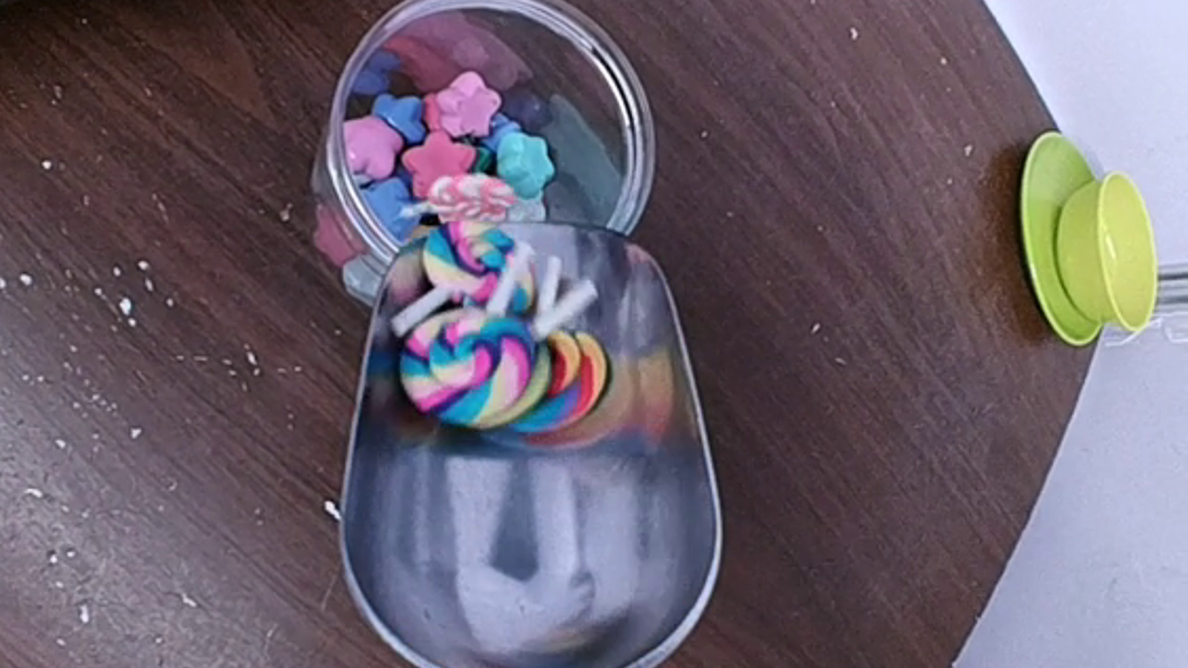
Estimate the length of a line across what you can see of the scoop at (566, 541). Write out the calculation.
Real size ≈ 5.9 cm
Endpoints: (342, 541), (719, 541)
Size in the image = 719 − 342 = 377 px
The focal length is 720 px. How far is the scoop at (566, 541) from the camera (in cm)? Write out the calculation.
Depth = focal length × real size ÷ size in the image = 720 × 5.9 ÷ 377 = 11.3 cm
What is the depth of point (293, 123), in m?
0.244
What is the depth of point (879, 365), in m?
0.343
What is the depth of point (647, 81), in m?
0.295
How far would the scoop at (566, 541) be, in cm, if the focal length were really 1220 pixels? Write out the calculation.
Depth = focal length × real size ÷ size in the image = 1220 × 5.9 ÷ 377 = 19.1 cm
